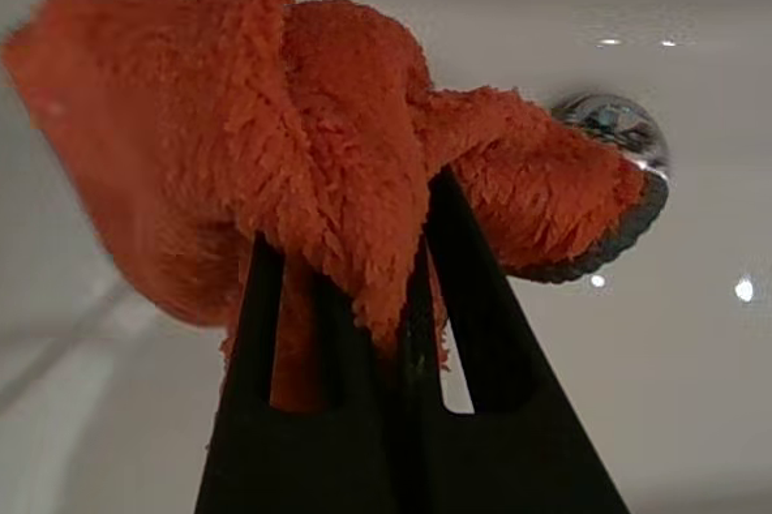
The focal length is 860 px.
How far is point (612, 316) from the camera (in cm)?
40.8
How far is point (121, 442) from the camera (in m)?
0.32
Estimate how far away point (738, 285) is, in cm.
42.3
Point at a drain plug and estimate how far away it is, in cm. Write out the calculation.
Location: (617, 119)
Edge pixels: (571, 96), (668, 152)
Span in the image = sqrt((668 - 571)**2 + (152 - 96)**2) = 112 px
True span ~ 5.7 cm
Depth = focal length * true span / span in the image = 860 * 5.7 / 112 = 43.8 cm
